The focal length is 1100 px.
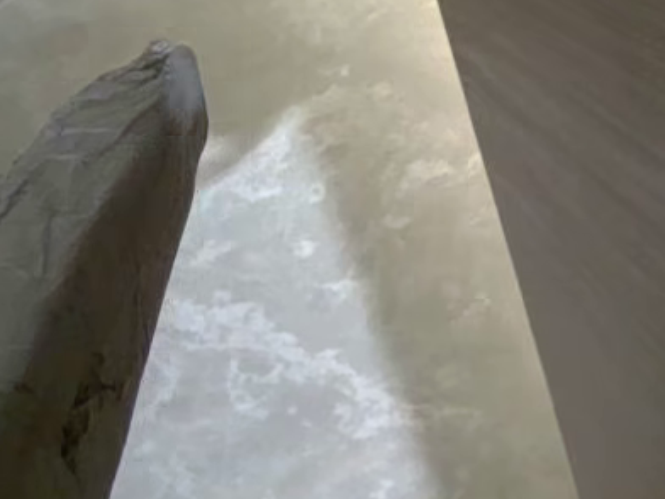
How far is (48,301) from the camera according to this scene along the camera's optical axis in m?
0.091

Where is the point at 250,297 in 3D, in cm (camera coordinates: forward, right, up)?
(62.1, -4.1, -2.5)

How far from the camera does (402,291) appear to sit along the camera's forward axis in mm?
637

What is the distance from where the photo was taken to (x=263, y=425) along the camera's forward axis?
25.69 inches

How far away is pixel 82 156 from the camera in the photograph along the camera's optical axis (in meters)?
0.106

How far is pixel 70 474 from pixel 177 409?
553 millimetres

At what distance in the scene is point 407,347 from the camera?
65.1 centimetres

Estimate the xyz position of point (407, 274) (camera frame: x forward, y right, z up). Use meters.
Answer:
(0.634, 0.046, -0.013)

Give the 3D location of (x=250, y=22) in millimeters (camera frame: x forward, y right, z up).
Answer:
(566, -39, 115)

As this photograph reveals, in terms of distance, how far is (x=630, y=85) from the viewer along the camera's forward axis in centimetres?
19.3

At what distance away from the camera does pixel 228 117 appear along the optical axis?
58.7 cm

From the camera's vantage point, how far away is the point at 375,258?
62.6cm

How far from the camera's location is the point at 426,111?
599 mm
